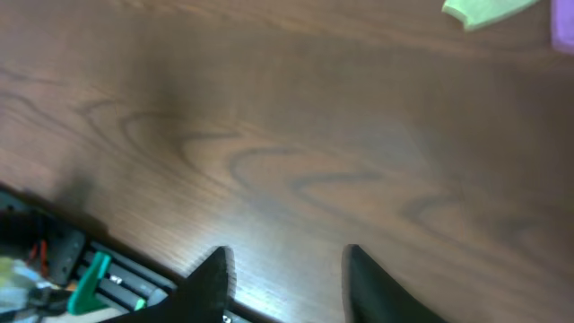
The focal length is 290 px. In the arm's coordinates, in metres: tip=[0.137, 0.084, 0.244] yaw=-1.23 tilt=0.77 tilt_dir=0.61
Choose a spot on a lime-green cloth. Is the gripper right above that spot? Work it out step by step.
Lime-green cloth: at (479, 13)
Where the gripper would land: (340, 256)
Offset right in the picture ≈ 0.190 m
Offset up in the picture ≈ 0.292 m
Picture right, in the arm's axes = (cos(yaw), sin(yaw)) = (cos(-1.23), sin(-1.23)) = (0.334, -0.942)
Picture up, in the arm's axes = (-sin(yaw), cos(yaw)) = (0.942, 0.334)
Move = offset right * picture right + offset up * picture up = 0.190 * (0.334, -0.942) + 0.292 * (0.942, 0.334) = (0.339, -0.081) m
Target = tip + move = (0.137, 0.084) + (0.339, -0.081) = (0.476, 0.003) m
Distance to move = sqrt(0.339^2 + (-0.081)^2) = 0.349 m
Lined up (within 0.02 m)? 0.349 >= 0.02, so no
